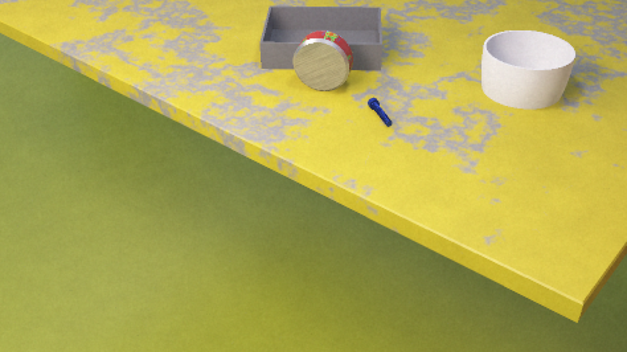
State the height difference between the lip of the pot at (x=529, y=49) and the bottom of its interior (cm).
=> approximately 5.9cm
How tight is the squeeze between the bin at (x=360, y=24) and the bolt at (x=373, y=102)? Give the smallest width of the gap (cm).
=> approximately 10.8cm
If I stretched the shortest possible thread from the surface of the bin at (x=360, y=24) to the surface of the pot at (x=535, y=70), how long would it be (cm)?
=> approximately 15.0cm
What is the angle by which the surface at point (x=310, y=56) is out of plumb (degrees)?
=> approximately 0°
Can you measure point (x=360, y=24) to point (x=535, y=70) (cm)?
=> approximately 35.1cm
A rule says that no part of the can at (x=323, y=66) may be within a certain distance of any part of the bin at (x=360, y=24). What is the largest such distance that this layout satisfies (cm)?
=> approximately 3.0cm
